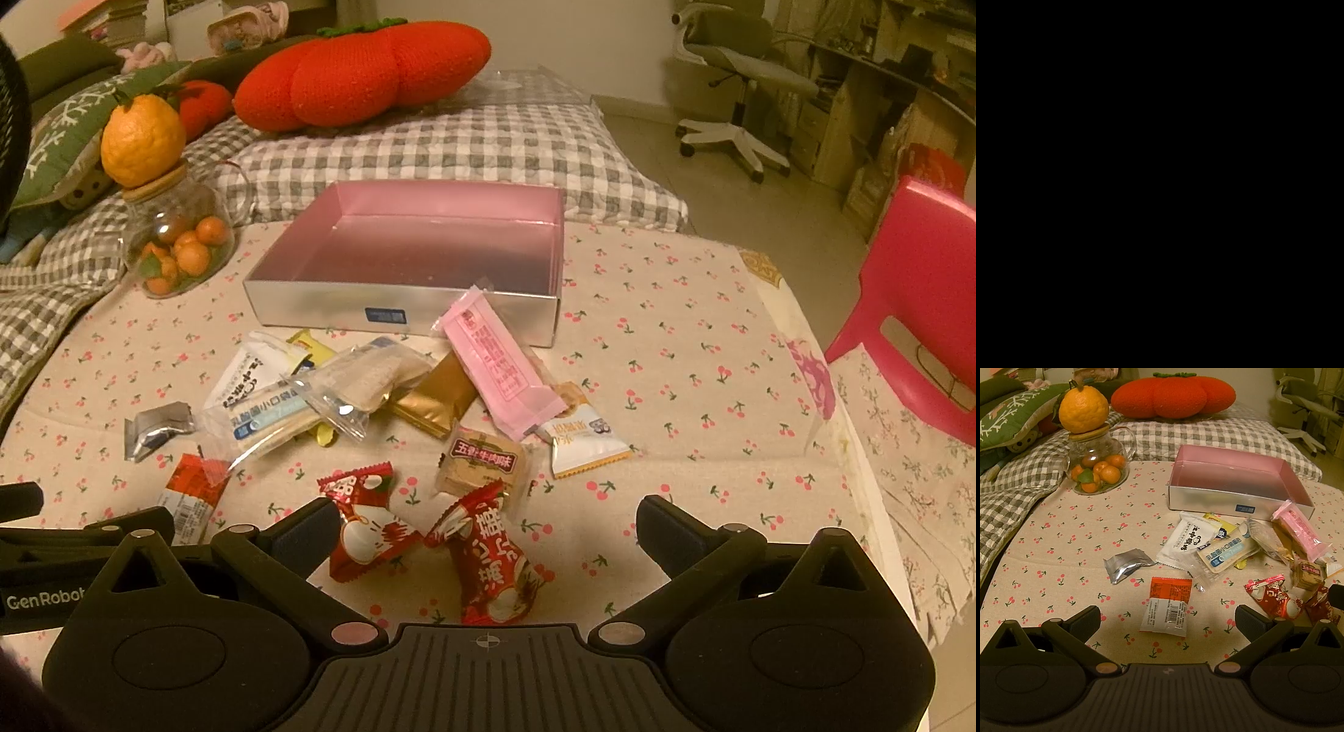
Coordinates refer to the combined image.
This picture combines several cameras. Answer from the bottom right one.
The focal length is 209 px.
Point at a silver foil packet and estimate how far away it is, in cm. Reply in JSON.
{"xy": [1124, 565], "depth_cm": 25.9}
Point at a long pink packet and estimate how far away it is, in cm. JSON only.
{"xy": [1300, 528], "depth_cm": 25.8}
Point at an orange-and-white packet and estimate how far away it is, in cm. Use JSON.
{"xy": [1168, 606], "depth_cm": 22.7}
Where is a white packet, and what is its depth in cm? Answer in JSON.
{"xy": [1187, 539], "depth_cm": 27.0}
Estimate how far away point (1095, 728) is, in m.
0.03
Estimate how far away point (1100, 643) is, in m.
0.21
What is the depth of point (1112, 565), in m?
0.26
